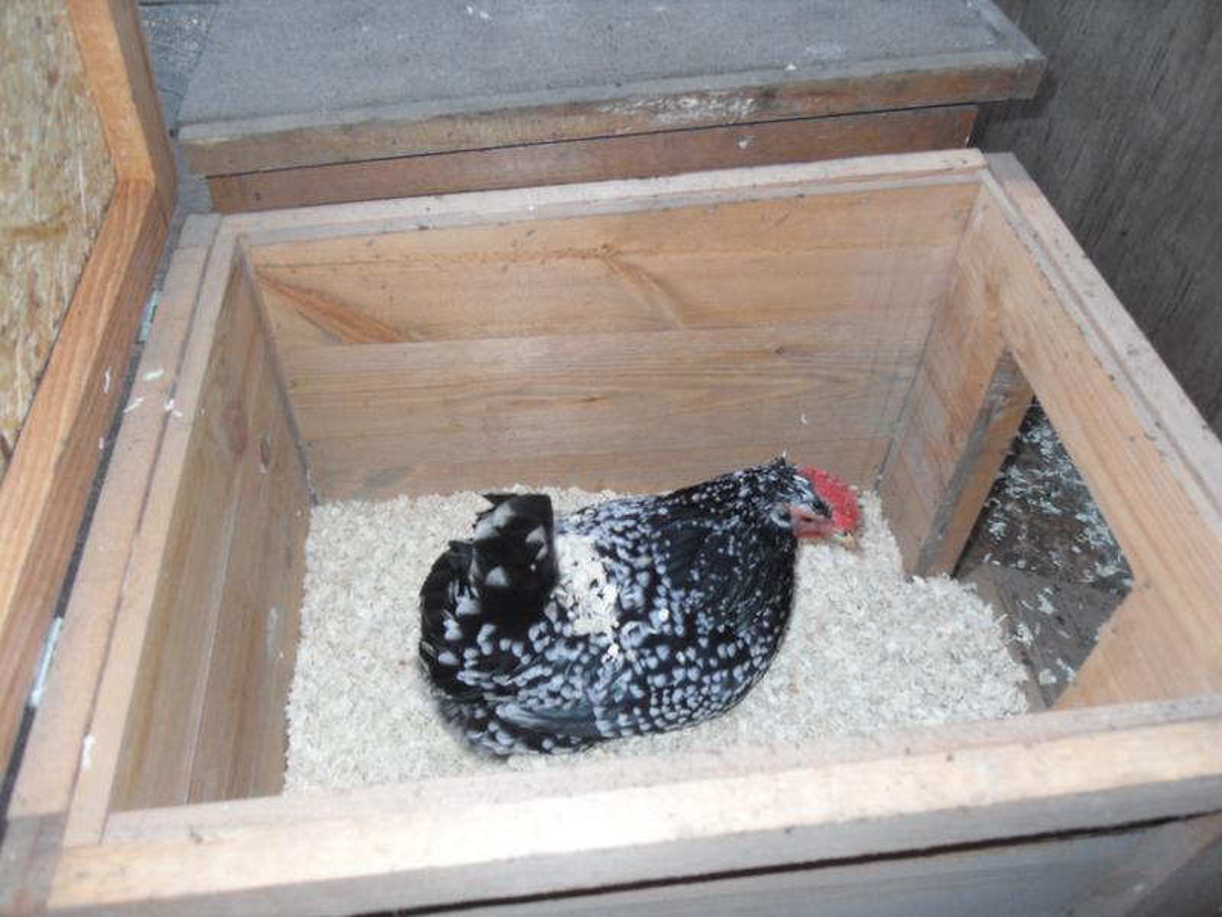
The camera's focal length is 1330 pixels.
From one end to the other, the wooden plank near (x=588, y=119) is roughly seventy-six centimetres.
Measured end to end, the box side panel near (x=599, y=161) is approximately seventy-one centimetres.
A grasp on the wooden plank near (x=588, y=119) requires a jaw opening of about three centimetres.
